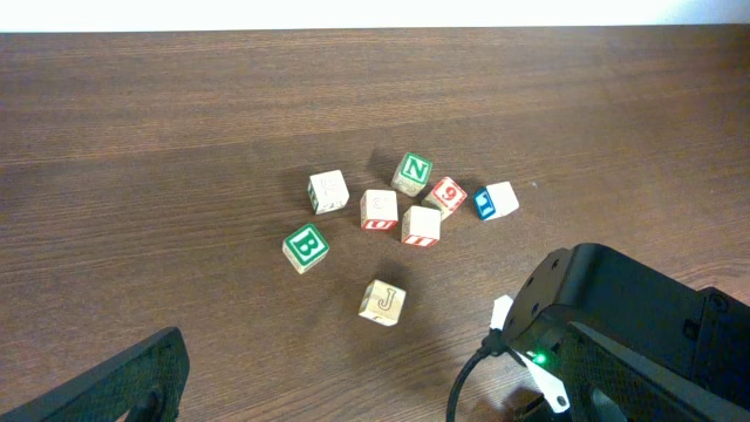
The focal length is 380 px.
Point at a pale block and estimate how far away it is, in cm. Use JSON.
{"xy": [381, 305], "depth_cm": 33.2}
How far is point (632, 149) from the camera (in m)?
0.540
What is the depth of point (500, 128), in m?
0.488
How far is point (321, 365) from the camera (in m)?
0.330
